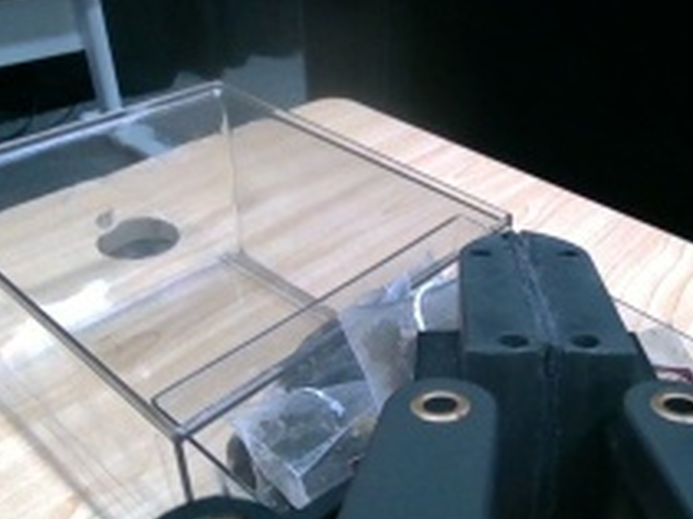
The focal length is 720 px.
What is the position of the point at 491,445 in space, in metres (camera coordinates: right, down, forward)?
(0.014, 0.017, 0.065)

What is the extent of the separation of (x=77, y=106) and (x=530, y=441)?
7.192ft

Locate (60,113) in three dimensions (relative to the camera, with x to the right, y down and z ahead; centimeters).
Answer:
(-76.3, -39.7, 204.9)

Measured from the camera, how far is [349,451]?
19.3 centimetres

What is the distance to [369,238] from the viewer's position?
13.77 inches

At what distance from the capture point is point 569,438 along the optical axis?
0.080m

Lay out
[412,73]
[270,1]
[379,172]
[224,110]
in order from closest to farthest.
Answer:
[379,172] → [224,110] → [412,73] → [270,1]

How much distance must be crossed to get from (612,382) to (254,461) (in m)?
0.144

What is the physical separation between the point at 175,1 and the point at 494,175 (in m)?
1.807

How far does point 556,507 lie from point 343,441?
0.116 m

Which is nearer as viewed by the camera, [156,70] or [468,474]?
[468,474]

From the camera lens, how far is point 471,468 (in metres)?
0.062

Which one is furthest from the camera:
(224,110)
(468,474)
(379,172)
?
(224,110)

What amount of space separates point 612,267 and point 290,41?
84.91 inches

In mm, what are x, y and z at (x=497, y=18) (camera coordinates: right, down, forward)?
(273, -435, 1253)

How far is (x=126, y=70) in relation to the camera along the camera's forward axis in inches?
83.46

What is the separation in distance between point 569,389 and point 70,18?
1913 millimetres

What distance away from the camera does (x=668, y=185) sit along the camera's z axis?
105.4 cm

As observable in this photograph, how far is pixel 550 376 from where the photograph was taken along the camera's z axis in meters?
0.080

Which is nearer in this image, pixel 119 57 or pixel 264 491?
pixel 264 491

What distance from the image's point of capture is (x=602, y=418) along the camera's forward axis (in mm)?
79

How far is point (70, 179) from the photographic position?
344 mm

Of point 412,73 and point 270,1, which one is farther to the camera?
point 270,1
